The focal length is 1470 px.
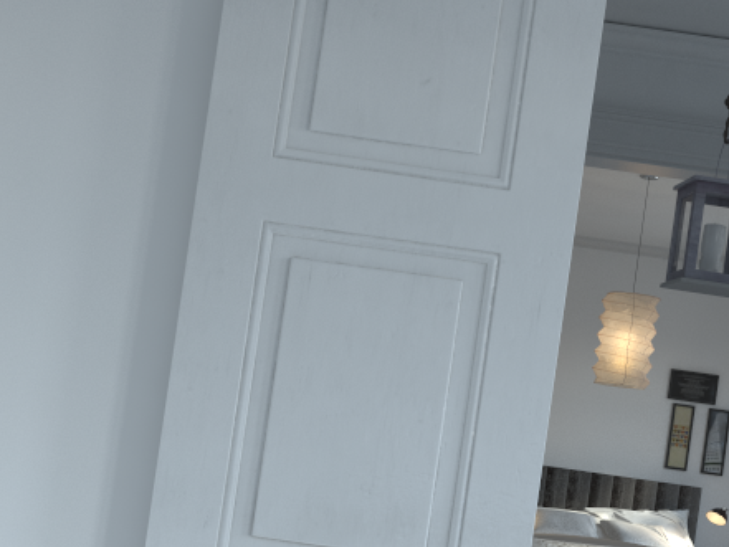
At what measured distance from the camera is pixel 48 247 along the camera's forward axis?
8.67 ft

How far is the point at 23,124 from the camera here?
105 inches

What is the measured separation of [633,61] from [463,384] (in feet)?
11.4

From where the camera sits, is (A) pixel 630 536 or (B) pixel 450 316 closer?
(B) pixel 450 316

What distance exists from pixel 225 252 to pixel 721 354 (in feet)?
30.3

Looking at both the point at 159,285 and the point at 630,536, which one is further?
the point at 630,536

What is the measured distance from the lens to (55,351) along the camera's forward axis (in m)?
2.62

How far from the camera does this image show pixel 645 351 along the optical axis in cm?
838

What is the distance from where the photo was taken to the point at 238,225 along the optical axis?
2.58m

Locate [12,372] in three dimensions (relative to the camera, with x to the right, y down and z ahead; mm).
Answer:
(-633, 178, 2618)

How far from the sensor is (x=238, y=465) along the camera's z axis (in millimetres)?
2537

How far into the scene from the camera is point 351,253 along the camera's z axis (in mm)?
2582

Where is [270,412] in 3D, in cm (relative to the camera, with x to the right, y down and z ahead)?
(-16, 24, 254)

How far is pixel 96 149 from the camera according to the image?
2.66 metres

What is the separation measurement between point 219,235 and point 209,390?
0.89 feet

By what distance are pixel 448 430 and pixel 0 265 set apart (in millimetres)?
857

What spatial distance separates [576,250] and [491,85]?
348 inches

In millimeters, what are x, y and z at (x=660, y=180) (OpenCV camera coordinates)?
(1734, -537, 8696)

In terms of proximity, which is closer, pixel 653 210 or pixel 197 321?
pixel 197 321

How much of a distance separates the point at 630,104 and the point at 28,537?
375 cm

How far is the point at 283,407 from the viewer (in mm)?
2544
